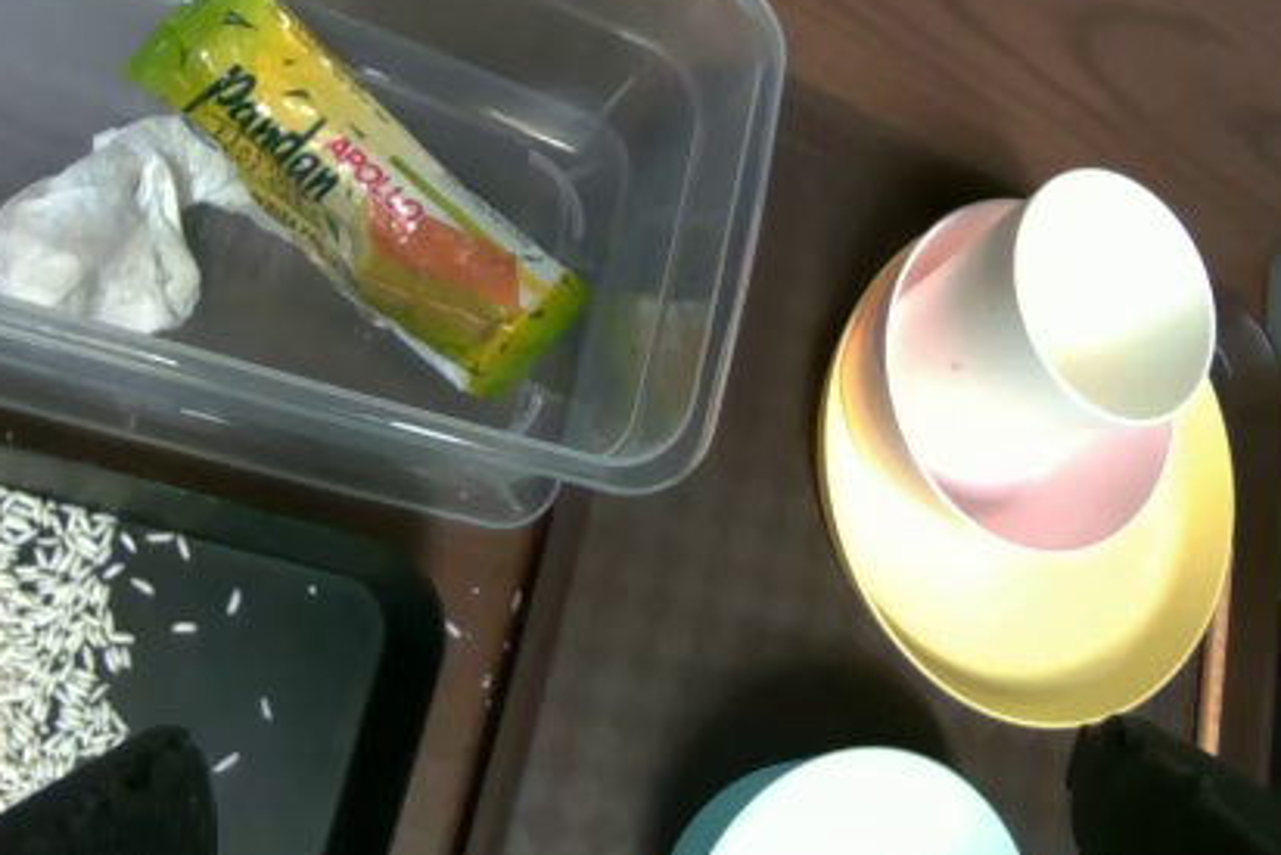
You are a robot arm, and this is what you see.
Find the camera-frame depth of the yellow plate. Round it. approx. 15 in
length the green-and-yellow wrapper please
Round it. approx. 5 in
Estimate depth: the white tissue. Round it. approx. 10 in
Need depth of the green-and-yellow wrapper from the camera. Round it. approx. 12 in
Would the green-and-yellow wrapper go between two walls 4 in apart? yes
